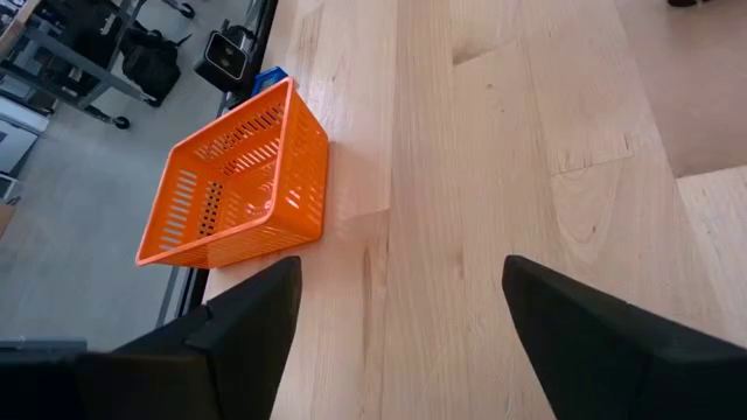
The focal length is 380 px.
> The orange tray at (237, 210) is on the left or the right of the end effector?
left
> Along the direction of approach, how far does the orange tray at (237, 210) lie ahead of the tips, in centimeters? Leave out the unit.
21.5
